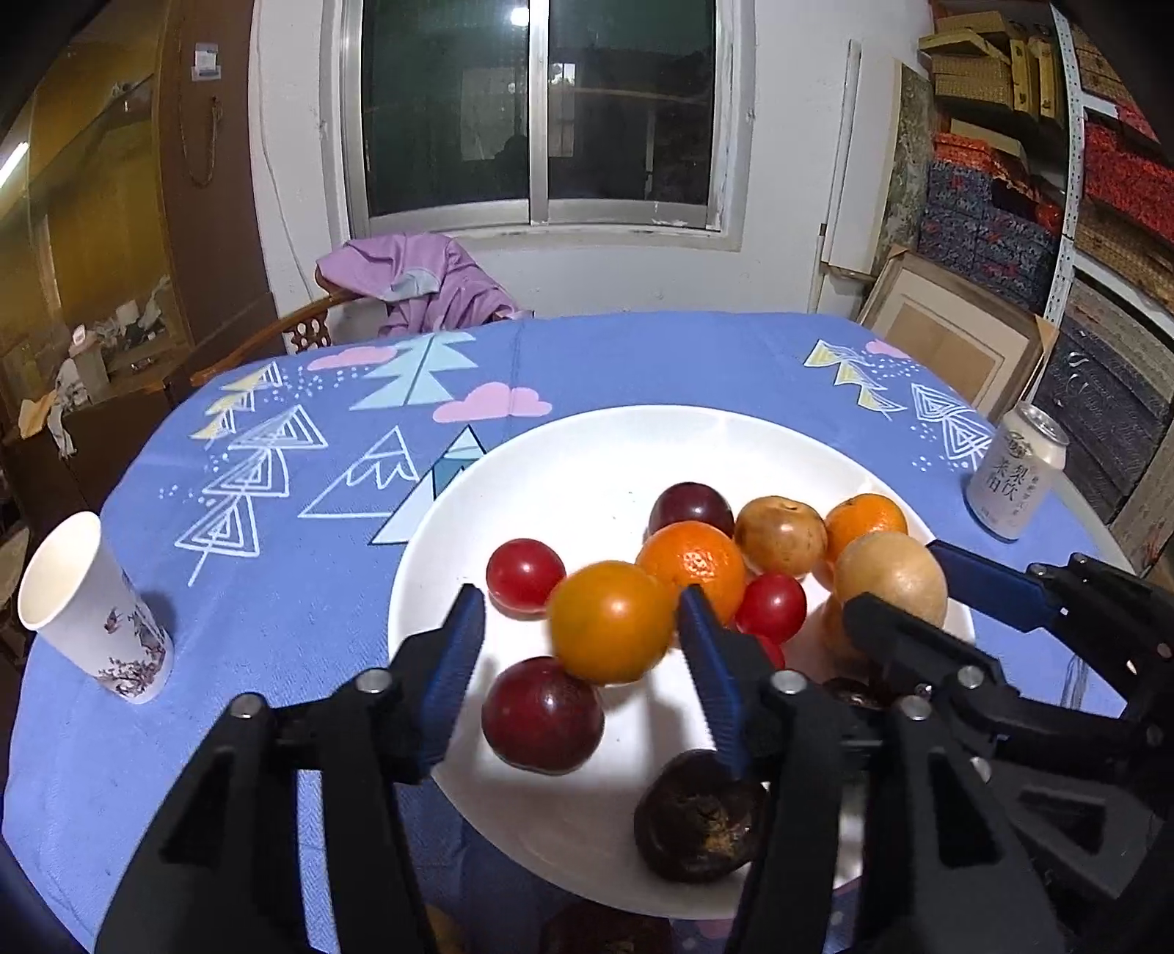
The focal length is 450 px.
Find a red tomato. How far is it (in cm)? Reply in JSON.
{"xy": [523, 571], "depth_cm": 17.4}
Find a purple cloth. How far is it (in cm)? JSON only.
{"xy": [430, 282], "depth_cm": 81.3}
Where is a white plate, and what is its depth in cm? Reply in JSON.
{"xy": [577, 485], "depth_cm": 24.1}
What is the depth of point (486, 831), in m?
0.095
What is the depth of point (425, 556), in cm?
17.8
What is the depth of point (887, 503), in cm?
17.7
